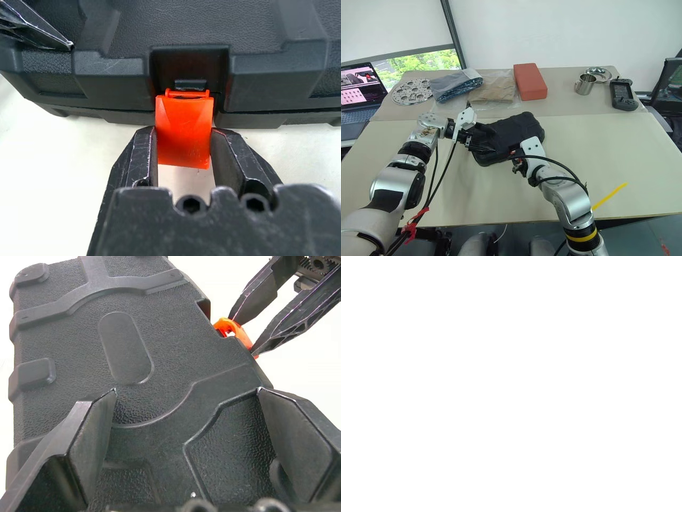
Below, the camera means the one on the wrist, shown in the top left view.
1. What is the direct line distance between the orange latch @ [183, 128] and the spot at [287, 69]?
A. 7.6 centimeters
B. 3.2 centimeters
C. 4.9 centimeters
C
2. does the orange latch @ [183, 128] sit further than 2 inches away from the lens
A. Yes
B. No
A
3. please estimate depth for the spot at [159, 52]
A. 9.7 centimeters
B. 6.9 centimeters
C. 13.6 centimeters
A
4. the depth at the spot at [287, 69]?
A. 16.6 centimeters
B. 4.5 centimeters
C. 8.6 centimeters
C
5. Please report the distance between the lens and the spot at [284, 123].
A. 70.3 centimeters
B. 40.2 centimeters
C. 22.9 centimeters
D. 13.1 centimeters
D
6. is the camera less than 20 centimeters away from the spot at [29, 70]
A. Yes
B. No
A
